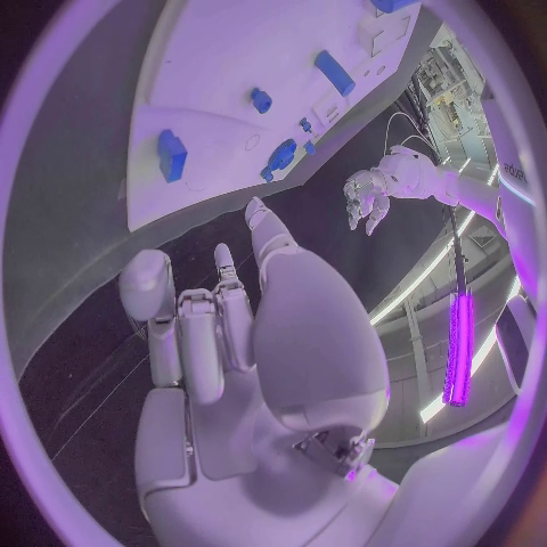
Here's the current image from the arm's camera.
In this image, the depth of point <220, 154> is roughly 14.8 centimeters.
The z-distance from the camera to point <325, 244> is 109.8 centimeters.
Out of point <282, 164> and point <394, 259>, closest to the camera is point <282, 164>.
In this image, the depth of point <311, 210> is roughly 104.8 centimeters.
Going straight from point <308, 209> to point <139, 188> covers 107.9 centimeters.
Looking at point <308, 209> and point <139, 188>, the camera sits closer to point <139, 188>.
